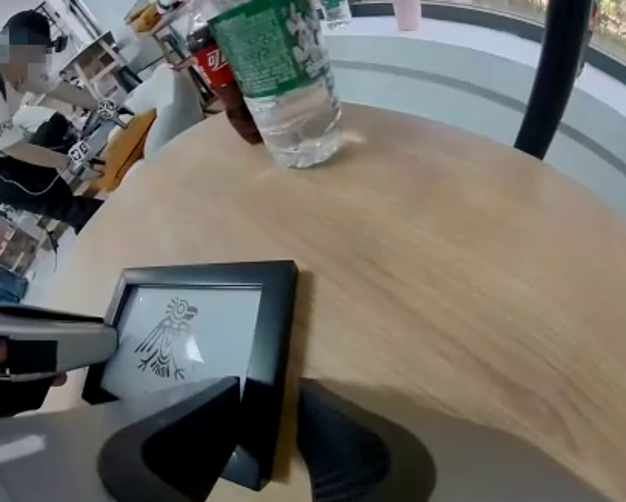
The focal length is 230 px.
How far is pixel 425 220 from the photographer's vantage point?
5.32 inches

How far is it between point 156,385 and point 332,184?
7.26 inches

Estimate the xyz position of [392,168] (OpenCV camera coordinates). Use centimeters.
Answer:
(5.7, -5.8, 16.2)

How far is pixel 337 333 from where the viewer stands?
0.370 feet

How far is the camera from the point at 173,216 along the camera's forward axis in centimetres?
19.5

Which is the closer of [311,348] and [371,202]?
[311,348]

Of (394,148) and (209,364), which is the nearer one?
(209,364)

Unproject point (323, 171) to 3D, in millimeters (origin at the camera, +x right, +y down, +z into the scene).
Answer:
(9, -60, 176)

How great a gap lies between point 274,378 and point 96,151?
8.570ft

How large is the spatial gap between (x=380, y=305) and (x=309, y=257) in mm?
49

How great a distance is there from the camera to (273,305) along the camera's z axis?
0.377ft

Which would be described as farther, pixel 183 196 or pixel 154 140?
pixel 154 140

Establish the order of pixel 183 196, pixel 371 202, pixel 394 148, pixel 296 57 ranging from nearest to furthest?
1. pixel 296 57
2. pixel 371 202
3. pixel 394 148
4. pixel 183 196

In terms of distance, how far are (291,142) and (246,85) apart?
0.162 feet

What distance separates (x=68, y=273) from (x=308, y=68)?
0.359 m

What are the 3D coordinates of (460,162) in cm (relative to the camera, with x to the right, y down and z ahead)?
(10.6, -6.3, 15.3)

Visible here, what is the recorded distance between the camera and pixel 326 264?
5.29 inches

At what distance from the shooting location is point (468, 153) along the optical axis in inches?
6.15

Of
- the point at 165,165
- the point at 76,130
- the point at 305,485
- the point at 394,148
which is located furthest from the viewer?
the point at 76,130

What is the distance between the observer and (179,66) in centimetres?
87.7

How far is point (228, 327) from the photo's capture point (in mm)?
118

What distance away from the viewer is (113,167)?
0.913 meters
